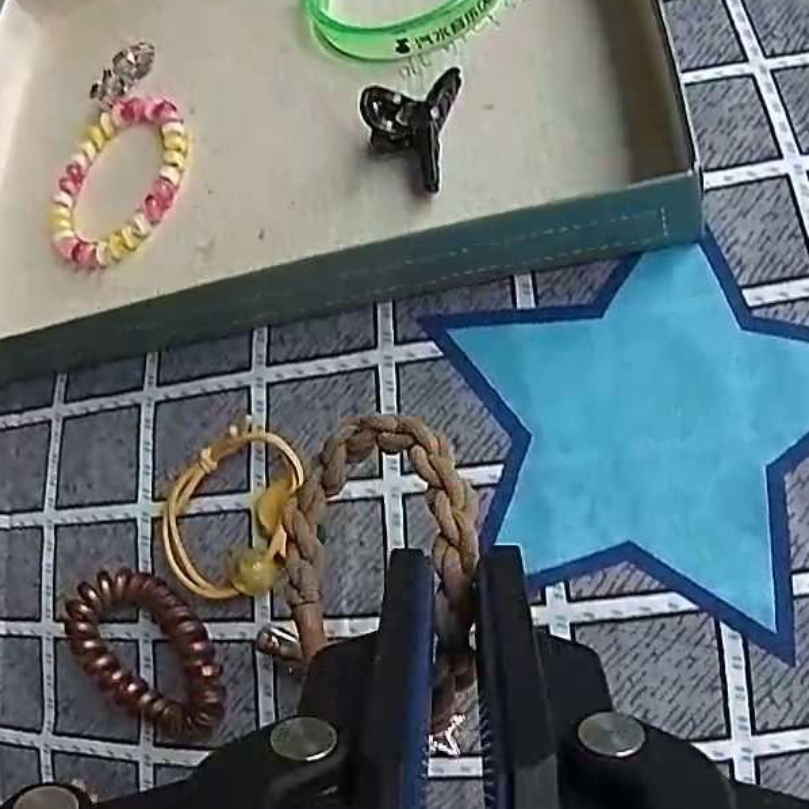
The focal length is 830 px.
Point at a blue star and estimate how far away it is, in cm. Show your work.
Pixel: (659, 415)
Endpoints: (426, 330), (784, 482)
Span in pixels = √((784 - 426)² + (482 - 330)²) = 389 px
Physical span ≈ 10.9 cm
Distance from the camera = focal length · physical span / span in pixels = 830 · 10.9 / 389 = 23.3 cm
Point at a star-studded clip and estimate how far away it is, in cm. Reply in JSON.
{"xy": [403, 123], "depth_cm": 24.7}
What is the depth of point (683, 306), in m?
0.223
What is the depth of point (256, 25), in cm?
31.0
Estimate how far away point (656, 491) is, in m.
0.208
